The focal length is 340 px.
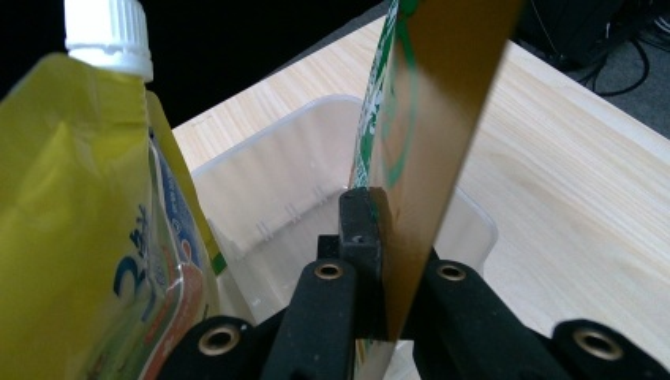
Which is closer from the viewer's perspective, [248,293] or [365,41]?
[248,293]

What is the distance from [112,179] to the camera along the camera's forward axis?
0.085 metres

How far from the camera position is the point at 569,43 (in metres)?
1.095

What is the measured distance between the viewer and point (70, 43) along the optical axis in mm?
91

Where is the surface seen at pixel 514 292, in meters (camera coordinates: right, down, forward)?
(0.119, 0.068, 0.227)

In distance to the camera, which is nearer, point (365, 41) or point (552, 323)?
point (552, 323)

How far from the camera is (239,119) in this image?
0.335m

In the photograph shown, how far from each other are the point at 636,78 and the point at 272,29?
1.207 m

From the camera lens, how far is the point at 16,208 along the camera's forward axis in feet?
0.203

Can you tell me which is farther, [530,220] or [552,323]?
[530,220]

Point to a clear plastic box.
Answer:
(269, 190)

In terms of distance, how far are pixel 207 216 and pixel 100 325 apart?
0.460 feet

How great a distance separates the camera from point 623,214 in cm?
24.4

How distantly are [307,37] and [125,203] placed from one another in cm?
106.9

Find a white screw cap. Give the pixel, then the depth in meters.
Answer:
(109, 38), 0.093 meters

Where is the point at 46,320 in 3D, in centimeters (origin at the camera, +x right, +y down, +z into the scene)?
(-5.5, 2.5, 6.5)

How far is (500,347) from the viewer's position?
57 millimetres

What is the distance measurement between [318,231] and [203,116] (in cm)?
17.7

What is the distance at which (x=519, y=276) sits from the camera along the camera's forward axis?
232mm
